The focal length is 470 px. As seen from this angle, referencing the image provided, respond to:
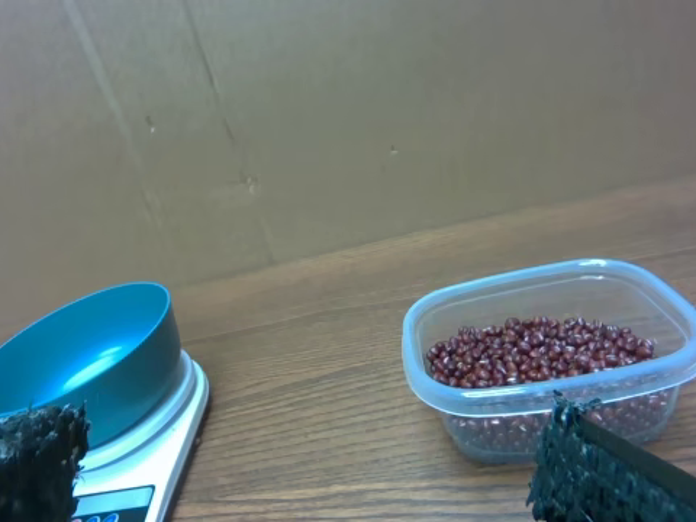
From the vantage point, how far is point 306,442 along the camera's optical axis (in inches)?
13.60

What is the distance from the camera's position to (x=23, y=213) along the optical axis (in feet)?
2.11

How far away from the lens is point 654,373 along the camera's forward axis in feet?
0.78

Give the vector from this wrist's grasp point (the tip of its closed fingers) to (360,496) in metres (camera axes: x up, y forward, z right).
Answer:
(-0.113, 0.201, 0.014)

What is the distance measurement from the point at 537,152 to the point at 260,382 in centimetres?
41.8

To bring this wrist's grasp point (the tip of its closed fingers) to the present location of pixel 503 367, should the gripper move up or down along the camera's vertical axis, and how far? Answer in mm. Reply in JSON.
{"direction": "down", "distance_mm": 32}

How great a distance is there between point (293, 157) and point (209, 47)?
0.531 ft

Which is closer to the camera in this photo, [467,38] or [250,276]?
[467,38]

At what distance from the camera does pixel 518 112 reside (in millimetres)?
560

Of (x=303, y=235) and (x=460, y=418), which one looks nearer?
(x=460, y=418)

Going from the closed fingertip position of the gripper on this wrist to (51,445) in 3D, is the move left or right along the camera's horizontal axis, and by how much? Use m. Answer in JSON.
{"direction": "left", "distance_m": 0.047}

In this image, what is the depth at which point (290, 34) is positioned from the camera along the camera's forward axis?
53.3 centimetres

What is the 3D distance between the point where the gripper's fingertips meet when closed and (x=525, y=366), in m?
0.23

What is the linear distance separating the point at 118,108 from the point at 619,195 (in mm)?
620

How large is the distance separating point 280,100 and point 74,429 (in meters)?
0.53

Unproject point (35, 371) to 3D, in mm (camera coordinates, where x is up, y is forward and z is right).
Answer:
(-100, 401, -281)

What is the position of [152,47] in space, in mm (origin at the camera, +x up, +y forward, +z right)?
(256, 544, -234)

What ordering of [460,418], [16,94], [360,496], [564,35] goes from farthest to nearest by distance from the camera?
1. [16,94]
2. [564,35]
3. [360,496]
4. [460,418]

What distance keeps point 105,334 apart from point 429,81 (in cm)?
44.5

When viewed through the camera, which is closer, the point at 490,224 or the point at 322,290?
the point at 322,290

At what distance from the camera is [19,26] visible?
53.9 centimetres

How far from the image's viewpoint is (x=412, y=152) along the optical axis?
58.5 centimetres

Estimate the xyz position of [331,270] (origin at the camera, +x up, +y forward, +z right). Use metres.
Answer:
(-0.012, 0.593, -0.022)

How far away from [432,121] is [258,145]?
21.6cm

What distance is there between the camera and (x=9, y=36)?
544 millimetres

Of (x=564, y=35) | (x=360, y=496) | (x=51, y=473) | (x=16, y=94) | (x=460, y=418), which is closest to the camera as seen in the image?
(x=51, y=473)

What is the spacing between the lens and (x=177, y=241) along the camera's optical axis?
65.0cm
